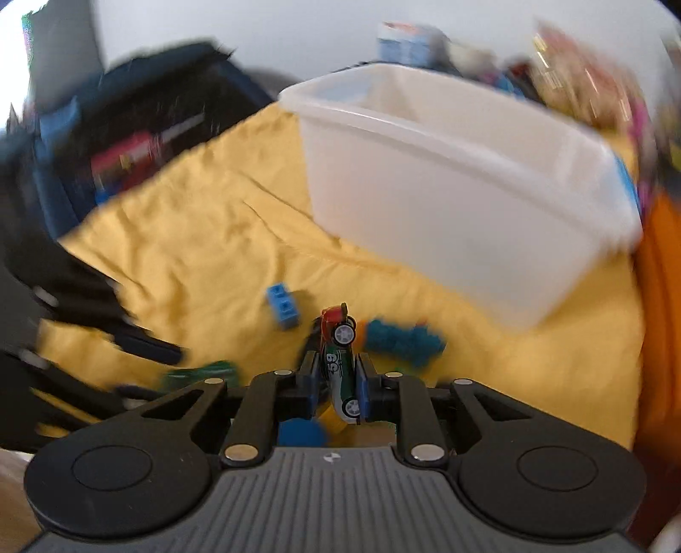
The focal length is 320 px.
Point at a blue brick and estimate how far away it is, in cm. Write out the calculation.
Location: (282, 304)
Endpoints: (274, 285), (291, 327)
Size in the image = √((291 - 274)² + (327 - 285)²) = 45 px
True size ≈ 3.6 cm
Distance = focal length · true size / size in the image = 320 · 3.6 / 45 = 25.6 cm
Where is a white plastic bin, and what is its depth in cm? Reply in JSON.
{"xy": [462, 181], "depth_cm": 17.8}
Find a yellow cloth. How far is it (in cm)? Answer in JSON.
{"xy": [195, 244], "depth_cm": 29.6}
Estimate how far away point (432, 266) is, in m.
0.250
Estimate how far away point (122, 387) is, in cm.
13.6
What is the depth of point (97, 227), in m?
0.309
